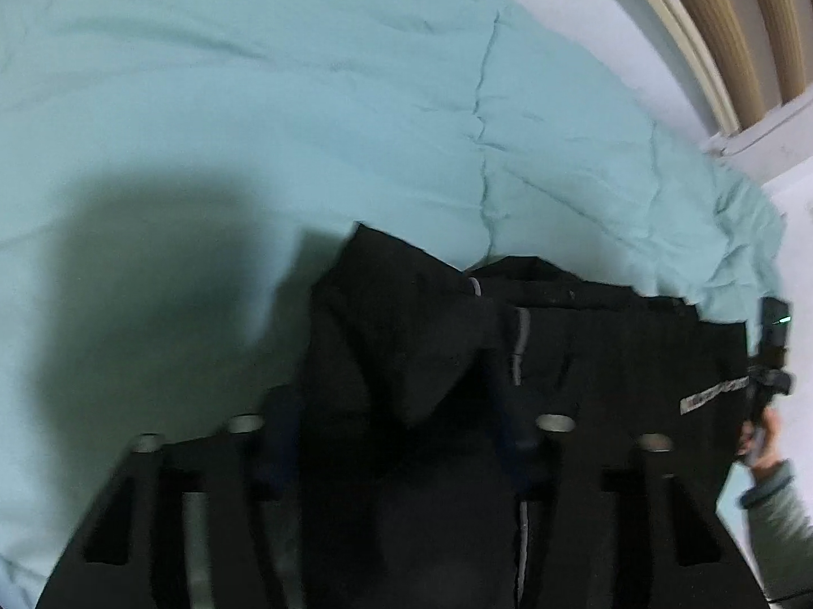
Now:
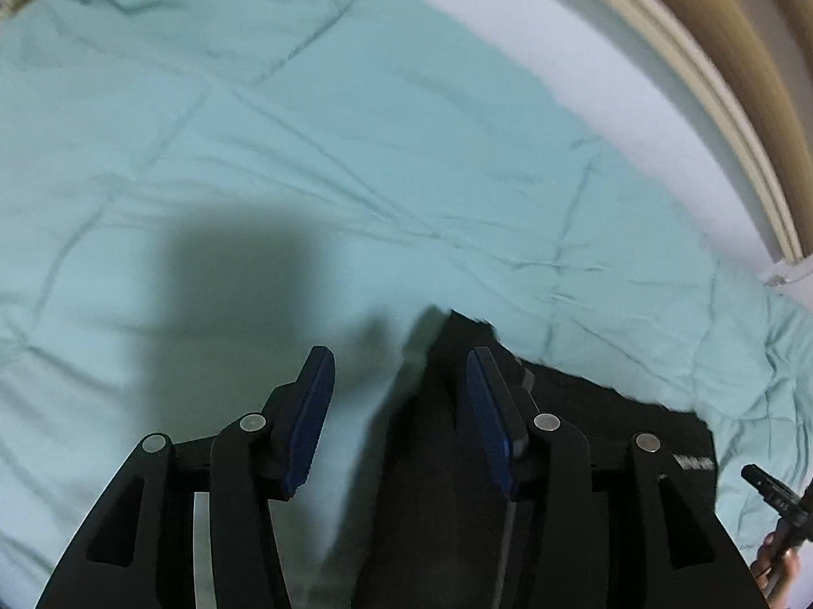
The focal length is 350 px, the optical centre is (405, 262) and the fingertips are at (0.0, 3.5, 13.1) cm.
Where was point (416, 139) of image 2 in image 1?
out of view
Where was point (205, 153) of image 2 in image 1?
[55, 51]
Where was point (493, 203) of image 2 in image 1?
[393, 48]
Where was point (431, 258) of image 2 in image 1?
[336, 102]
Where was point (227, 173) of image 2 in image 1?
[79, 61]
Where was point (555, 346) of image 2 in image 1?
[495, 198]
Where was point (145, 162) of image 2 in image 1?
out of view
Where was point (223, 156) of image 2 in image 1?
[74, 48]
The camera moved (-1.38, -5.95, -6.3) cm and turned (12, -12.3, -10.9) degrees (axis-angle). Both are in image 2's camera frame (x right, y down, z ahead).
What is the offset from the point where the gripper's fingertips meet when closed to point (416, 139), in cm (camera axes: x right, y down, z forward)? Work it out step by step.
Match in image 1: out of view, so can't triangulate
Estimated depth: about 33.9 cm
Right of the camera: about 1.0 cm
Down from the camera: about -12.4 cm
From the fingertips = (right, down, depth) - fingertips = (1.0, -12.4, 33.9) - (0.0, 3.5, 13.1) = (1.0, -15.9, 20.8) cm
Between the fingers? no
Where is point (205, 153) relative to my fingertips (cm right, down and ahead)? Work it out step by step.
Match in image 1: (55, 51)
Lens distortion: too large to triangulate
Estimated depth: about 25.2 cm
Right of the camera: about -17.1 cm
Down from the camera: about -9.3 cm
From the fingertips = (right, down, depth) - fingertips = (-17.1, -9.3, 25.2) - (0.0, 3.5, 13.1) = (-17.1, -12.8, 12.1) cm
Between the fingers? no
